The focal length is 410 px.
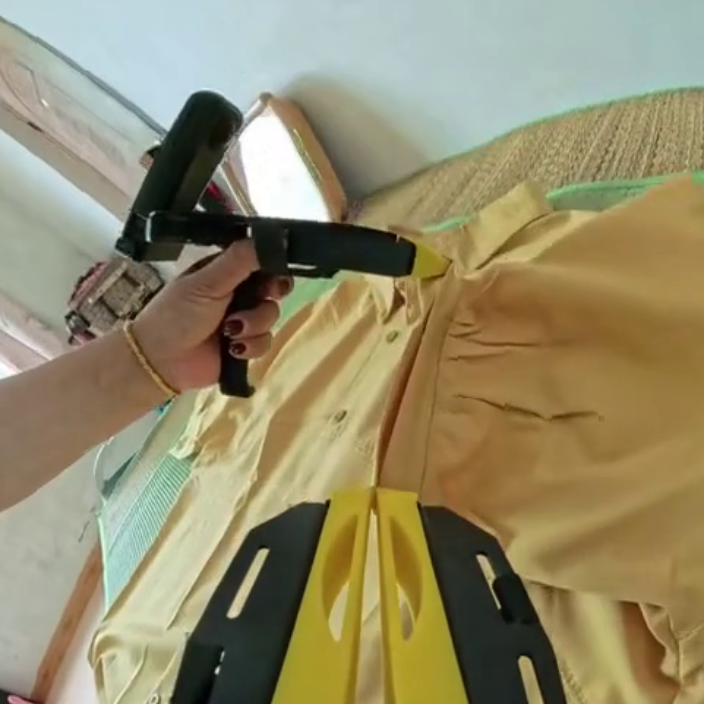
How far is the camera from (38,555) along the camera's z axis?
2.165m

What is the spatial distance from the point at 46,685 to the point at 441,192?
12.945 ft

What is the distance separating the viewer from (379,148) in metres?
0.803

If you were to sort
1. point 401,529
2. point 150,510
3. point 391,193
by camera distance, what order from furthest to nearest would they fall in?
1. point 391,193
2. point 150,510
3. point 401,529

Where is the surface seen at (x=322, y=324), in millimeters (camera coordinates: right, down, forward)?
(-37, -36, 533)

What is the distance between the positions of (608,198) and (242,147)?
33.56 inches

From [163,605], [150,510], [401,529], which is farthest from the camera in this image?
[150,510]

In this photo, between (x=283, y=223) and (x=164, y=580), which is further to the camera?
(x=164, y=580)

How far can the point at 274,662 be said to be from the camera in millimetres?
56

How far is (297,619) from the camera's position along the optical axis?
0.066m

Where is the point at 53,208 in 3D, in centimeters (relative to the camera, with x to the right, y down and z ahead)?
(-172.7, -100.6, 211.0)

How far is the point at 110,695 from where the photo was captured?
10.74 inches

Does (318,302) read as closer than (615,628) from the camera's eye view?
No

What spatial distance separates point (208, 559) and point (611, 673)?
14.09 inches

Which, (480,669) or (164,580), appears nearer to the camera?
(480,669)

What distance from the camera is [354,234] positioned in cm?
24.4

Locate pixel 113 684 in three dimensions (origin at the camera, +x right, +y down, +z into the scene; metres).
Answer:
(-0.263, 0.319, 0.286)

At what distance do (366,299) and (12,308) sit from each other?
2761mm

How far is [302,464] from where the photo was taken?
35.5 centimetres

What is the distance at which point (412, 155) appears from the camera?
0.777m

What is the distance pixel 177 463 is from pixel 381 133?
70.4cm

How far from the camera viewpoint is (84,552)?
93.33 inches

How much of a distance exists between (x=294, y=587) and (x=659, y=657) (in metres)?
0.126
